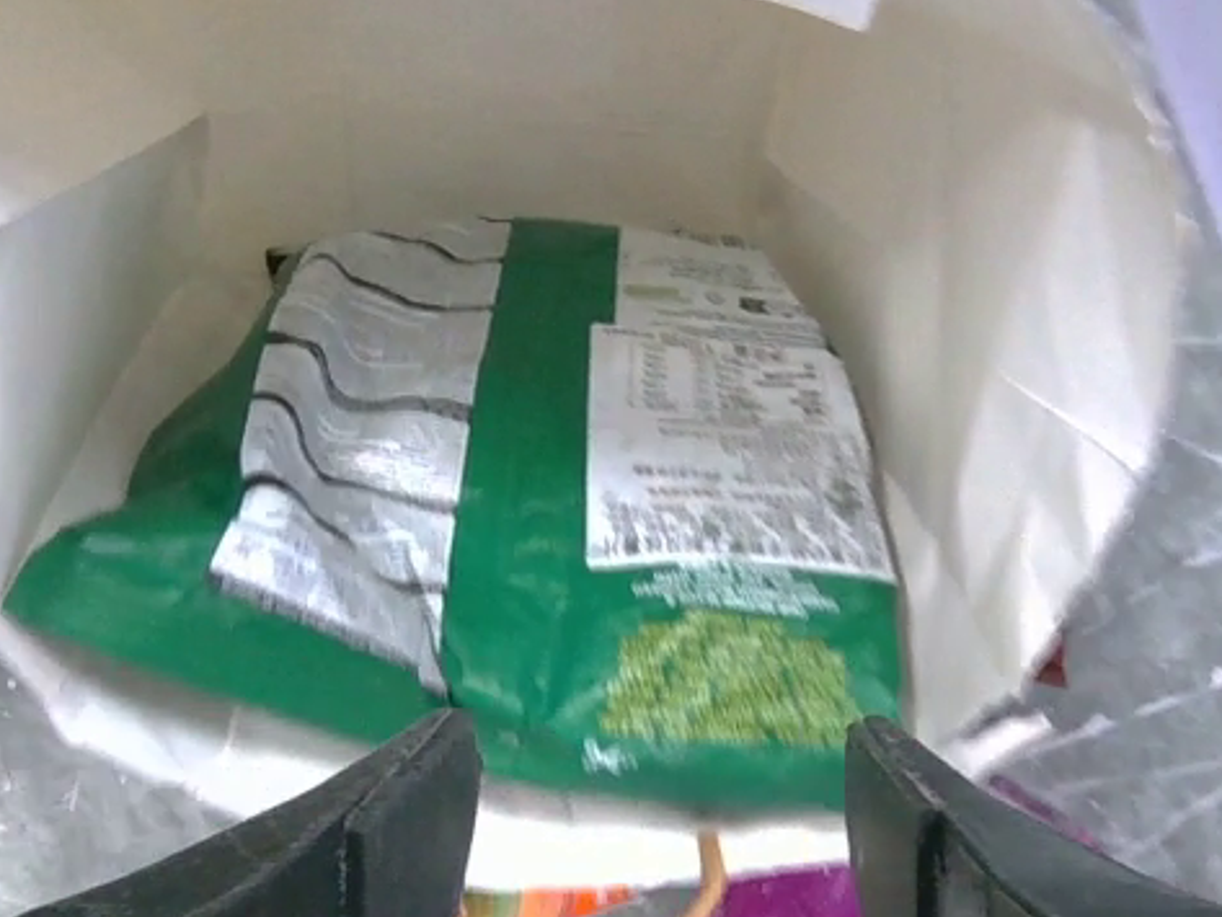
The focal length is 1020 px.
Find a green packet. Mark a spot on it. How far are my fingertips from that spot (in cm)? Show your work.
Where the fingertips would meet: pixel (677, 722), depth ≈ 14.9 cm
Green packet: pixel (528, 471), depth ≈ 25.5 cm
Ahead = object depth − fingertip depth = 25.5 − 14.9 = 10.6 cm
Right of the fingertips ≈ -4.0 cm
Down from the fingertips ≈ -5.1 cm
Straight-line distance = √(ahead² + right² + down²) = √(10.6² + (-4.0)² + (-5.1)²) = 12.4 cm
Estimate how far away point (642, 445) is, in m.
0.27
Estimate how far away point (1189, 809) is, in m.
0.47
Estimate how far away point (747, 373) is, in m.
0.29
